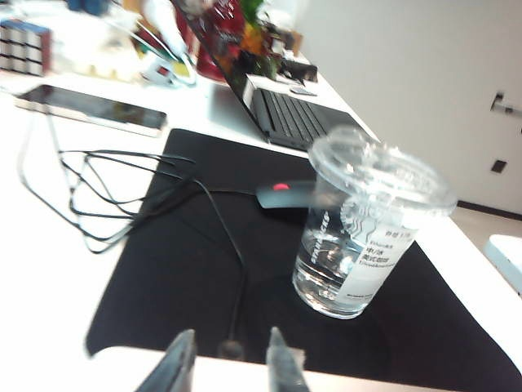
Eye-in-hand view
Operator: Should I tell a person facing the camera to turn to their left from the phone to find the mouse?
Robot: yes
Operator: Going left to right through the image, is the mouse the first of the cup and the mouse you would count?
Robot: yes
Operator: Would shoving the cup leftward bring it closer to the middle of the picture?
Robot: yes
Operator: If an editor dragged the two together until they overlapped, respecting occlusion by depth, which of the phone or the cup would stay fully visible?
Robot: the cup
Operator: Suppose the photo is turned upside down. Does the mouse end up nearer the bottom than the phone?
Robot: no
Operator: For someone facing the lens head-on, which arm, left or right, would have to reach across their body to touch the phone?
Robot: left
